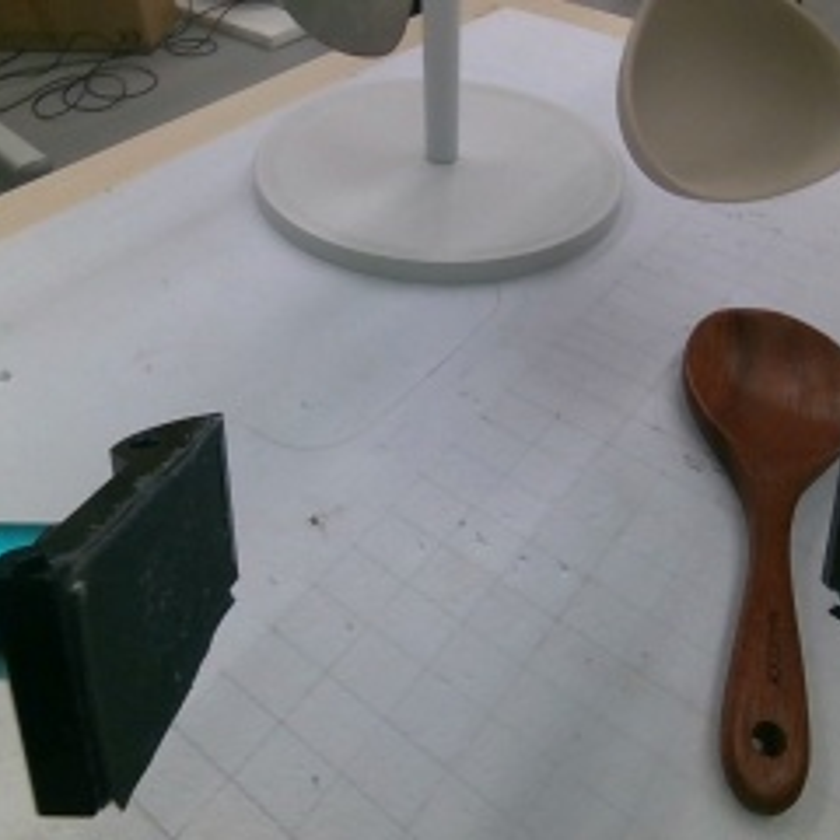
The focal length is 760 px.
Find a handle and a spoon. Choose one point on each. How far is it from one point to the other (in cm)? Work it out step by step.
Handle: at (768, 712), depth: about 21.5 cm
Spoon: at (771, 376), depth: about 31.9 cm
Difference across the image: about 11.1 cm
Depth difference = 31.9 - 21.5 = 10.4 cm
Straight-line distance = sqrt(difference across the image^2 + depth difference^2) = sqrt(11.1^2 + 10.4^2) = 15.2 cm
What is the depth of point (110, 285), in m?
0.360
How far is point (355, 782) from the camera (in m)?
0.210
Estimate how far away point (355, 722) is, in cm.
22.1
